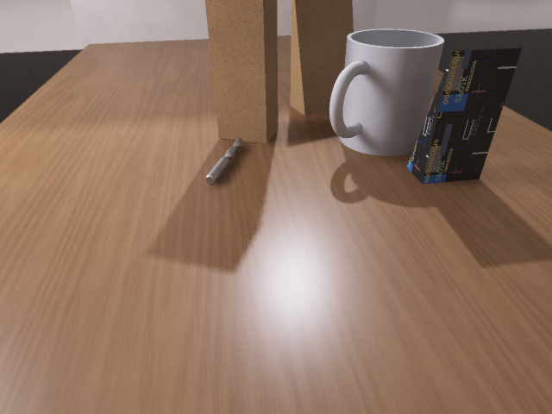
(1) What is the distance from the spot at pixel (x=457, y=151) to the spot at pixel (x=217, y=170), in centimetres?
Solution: 17.6
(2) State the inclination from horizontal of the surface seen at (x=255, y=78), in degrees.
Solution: 90
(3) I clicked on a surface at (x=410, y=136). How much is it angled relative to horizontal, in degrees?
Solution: 90
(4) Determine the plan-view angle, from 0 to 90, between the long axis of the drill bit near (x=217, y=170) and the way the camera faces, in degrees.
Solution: 15
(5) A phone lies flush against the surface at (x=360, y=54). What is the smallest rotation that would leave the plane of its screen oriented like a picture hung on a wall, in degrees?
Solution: 0
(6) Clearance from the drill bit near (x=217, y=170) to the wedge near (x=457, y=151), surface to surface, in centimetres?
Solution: 13.9
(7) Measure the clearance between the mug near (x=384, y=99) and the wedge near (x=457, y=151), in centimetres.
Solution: 2.0
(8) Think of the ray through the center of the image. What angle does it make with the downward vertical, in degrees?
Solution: 56
